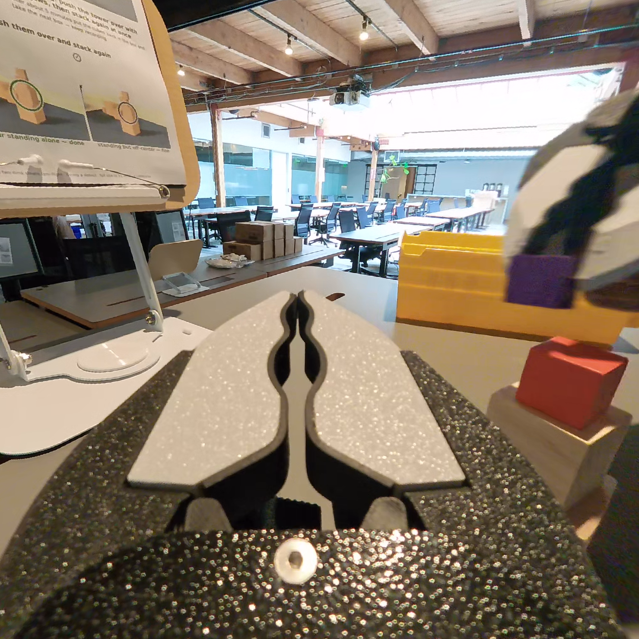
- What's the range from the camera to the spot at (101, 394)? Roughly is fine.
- Somewhere near 28 cm.
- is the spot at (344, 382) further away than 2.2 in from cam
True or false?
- True
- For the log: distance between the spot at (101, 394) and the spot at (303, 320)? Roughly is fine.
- They're about 25 cm apart.
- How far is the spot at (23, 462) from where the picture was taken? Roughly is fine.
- 21 cm.
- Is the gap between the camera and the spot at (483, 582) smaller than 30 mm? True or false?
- False
